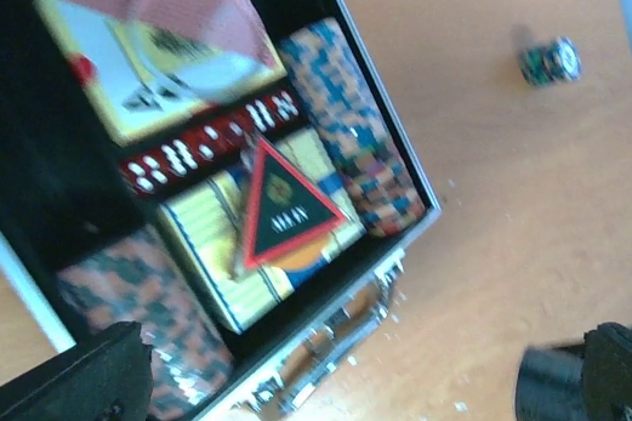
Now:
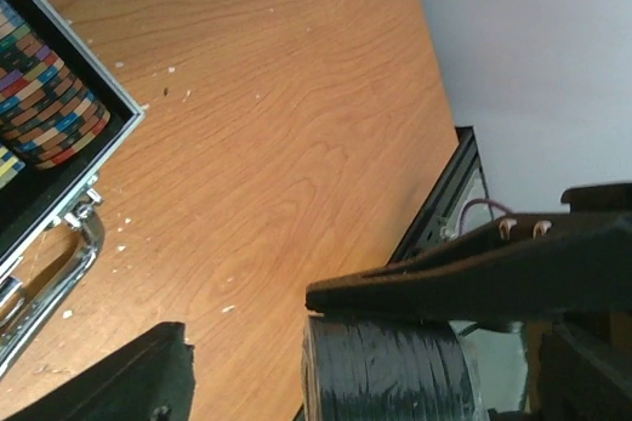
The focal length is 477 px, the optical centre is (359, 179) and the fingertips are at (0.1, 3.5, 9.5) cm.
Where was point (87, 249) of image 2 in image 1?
[380, 307]
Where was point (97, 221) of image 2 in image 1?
[393, 287]
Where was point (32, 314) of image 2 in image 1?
[336, 349]
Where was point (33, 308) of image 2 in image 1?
[334, 347]
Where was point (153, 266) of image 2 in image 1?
[413, 342]
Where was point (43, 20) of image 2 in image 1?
[395, 130]
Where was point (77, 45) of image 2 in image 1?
[409, 151]
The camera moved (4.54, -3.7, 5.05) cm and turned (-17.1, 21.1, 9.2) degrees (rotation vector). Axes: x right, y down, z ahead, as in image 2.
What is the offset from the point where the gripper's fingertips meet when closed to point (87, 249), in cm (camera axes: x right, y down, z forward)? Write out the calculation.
Match in image 1: (380, 307)
Lens distortion: small
Without the rotation = (380, 307) rotated by (17.1, -21.1, -9.2) degrees = (210, 173)
Parallax in x = 210 − 87 = 123 px
Pixels from centre = 210 − 359 = -149 px
Depth = (focal length × move right − pixels from centre × move ahead) / parallax = (477 × 4.54 − (-149) × 5.05) / 123 = (2165.58 − (-752.45)) / 123 = 2918.03 / 123 = 23.7 cm
Right of the camera ≈ -13.7 cm
Down from the camera ≈ 3.5 cm
From the fingertips = (right, down, depth) − fingertips = (-13.7, 3.5, 23.7) − (0.1, 3.5, 9.5) = (-13.8, 0.0, 14.2) cm
If I closed now, would that point be between the fingertips? no
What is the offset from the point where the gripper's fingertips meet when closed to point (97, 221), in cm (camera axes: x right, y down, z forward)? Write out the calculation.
Match in image 1: (393, 287)
Lens distortion: small
Without the rotation = (393, 287) rotated by (17.1, -21.1, -9.2) degrees = (219, 151)
Parallax in x = 219 − 97 = 122 px
Pixels from centre = 219 − 359 = -140 px
Depth = (focal length × move right − pixels from centre × move ahead) / parallax = (477 × 4.54 − (-140) × 5.05) / 122 = (2165.58 − (-707)) / 122 = 2872.58 / 122 = 23.5 cm
Right of the camera = (x − centre x) × depth / focal length = (97 − 359) × 23.5 / 477 = -12.9 cm
Down from the camera = (y − centre y) × depth / focal length = (221 − 179) × 23.5 / 477 = 2.1 cm
From the fingertips = (right, down, depth) − fingertips = (-12.9, 2.1, 23.5) − (0.1, 3.5, 9.5) = (-13.0, -1.4, 14.0) cm
If I closed now, would that point be between the fingertips? no
